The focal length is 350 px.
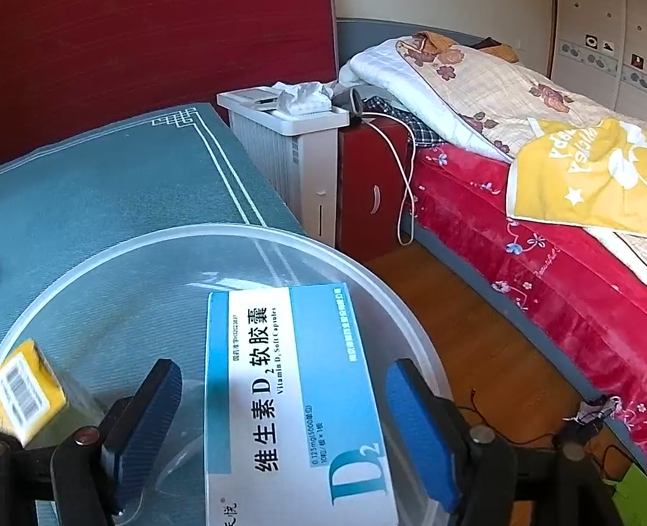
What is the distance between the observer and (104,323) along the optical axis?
0.178m

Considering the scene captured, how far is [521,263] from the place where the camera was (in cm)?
99.3

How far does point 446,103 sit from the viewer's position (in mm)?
1182

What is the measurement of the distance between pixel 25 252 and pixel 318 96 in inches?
32.08

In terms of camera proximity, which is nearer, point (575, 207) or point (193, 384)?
point (193, 384)

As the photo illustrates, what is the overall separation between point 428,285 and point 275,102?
80.9 centimetres

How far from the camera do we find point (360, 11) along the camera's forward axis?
153.5cm

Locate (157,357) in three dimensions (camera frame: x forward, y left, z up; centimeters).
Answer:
(17.0, 8.9, -5.1)

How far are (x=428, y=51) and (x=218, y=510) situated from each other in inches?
64.76

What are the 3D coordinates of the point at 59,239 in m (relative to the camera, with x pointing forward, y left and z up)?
(0.249, 0.234, 0.024)

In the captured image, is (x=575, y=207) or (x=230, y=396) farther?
(x=575, y=207)

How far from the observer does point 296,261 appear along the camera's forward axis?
19.0cm

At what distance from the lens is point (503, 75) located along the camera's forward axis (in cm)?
114.7

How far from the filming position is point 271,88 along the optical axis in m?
1.172

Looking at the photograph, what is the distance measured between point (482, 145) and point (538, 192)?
10.66 inches

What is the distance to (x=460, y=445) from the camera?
72 millimetres

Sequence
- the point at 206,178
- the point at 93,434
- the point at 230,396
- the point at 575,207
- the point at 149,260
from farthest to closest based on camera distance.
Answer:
the point at 575,207, the point at 206,178, the point at 149,260, the point at 230,396, the point at 93,434

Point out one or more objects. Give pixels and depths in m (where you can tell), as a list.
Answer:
- red nightstand (370, 191): 1.126 m
- white heater (290, 140): 0.874 m
- clear plastic bowl (176, 237)
- bed (561, 273): 0.875 m
- barcode (22, 391): 0.089 m
